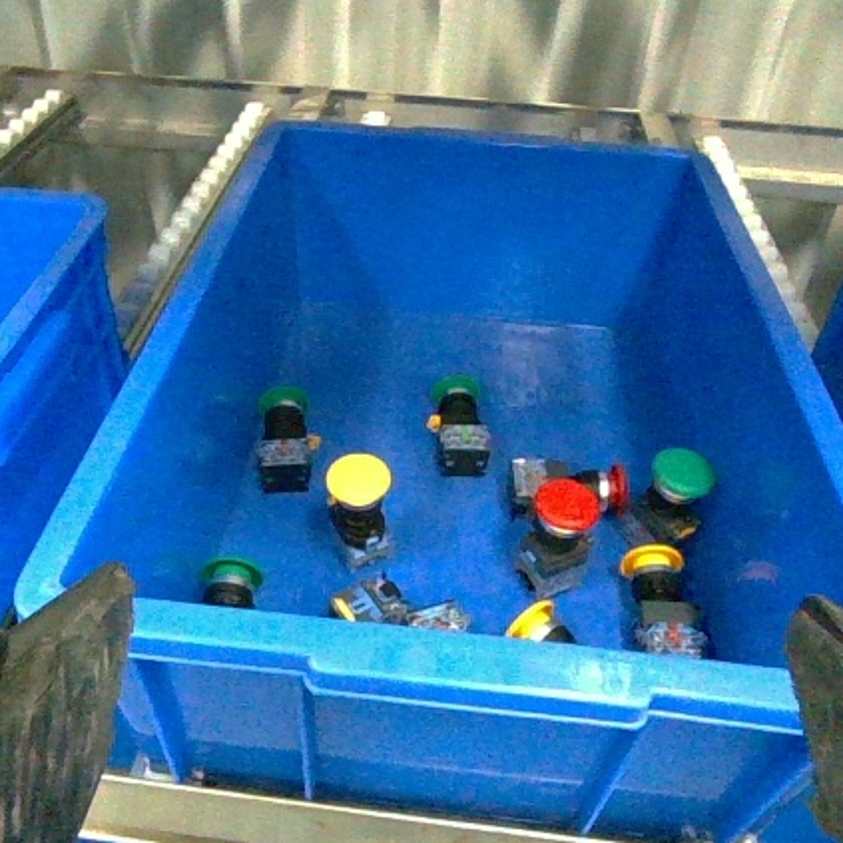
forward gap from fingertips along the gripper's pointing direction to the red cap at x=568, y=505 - 12.5 inches
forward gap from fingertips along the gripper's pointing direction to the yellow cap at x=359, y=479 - 13.3 inches
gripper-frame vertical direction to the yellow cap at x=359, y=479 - down
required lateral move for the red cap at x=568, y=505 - right
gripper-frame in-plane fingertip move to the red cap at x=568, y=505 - 4.1 inches right / 8.4 inches down
